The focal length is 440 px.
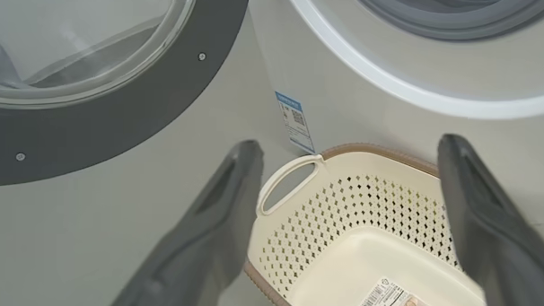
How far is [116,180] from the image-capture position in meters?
0.871

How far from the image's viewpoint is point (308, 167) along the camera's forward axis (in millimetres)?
661

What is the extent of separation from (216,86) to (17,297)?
20.78 inches

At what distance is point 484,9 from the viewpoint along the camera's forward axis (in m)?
0.347

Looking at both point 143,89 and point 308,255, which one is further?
point 308,255

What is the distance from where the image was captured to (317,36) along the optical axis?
0.532 m

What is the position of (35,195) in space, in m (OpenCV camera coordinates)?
(-0.425, 0.072, 0.898)

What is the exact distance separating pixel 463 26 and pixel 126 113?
1.211 ft

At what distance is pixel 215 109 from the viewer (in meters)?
0.969

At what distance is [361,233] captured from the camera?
620mm

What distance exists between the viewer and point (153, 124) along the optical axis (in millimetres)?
544

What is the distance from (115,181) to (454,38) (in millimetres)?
674

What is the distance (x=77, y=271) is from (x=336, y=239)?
387 mm

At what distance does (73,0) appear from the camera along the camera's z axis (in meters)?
0.428

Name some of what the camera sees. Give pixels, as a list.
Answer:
- open door (4, 149)

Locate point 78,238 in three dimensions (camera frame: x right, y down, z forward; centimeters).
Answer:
(-30.2, 13.1, 78.2)

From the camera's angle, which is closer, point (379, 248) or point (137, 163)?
point (379, 248)

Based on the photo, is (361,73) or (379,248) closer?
(361,73)
